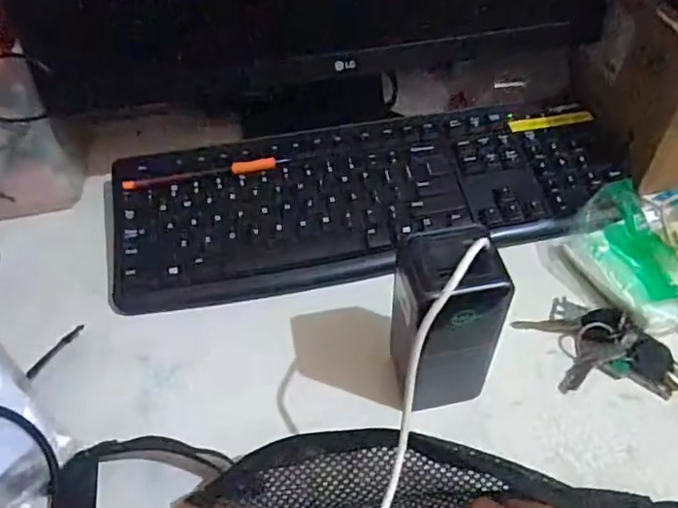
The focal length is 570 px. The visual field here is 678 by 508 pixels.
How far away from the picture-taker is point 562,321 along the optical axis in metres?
0.422

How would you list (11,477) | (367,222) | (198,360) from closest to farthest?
(11,477) → (198,360) → (367,222)

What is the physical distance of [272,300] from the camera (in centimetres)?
45.5

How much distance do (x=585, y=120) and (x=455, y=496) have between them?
376mm

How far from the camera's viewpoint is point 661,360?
39.5 cm

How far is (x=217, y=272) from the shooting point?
17.76 inches

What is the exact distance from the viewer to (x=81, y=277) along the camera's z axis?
0.474 m

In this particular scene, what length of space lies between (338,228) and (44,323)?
0.228 meters

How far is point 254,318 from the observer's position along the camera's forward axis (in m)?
0.445

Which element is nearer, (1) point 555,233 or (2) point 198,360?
(2) point 198,360

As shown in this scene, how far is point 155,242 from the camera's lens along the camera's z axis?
1.503ft

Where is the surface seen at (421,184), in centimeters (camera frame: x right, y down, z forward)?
(7.1, -5.9, 48.8)

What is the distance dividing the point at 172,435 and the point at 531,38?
0.472m

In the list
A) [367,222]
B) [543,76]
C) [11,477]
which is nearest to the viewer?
[11,477]

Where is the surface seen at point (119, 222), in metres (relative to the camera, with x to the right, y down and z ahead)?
(-0.177, -0.025, 0.469)

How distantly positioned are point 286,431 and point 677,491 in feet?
0.808

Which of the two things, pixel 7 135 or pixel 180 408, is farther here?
pixel 7 135

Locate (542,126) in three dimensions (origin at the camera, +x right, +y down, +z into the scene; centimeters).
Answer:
(19.0, -11.9, 52.7)

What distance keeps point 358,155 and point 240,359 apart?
0.203 metres

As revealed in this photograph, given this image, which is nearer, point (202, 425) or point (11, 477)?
point (11, 477)

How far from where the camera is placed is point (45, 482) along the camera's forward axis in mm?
344

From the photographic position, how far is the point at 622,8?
482 mm

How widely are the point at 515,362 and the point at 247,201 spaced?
24.7 cm
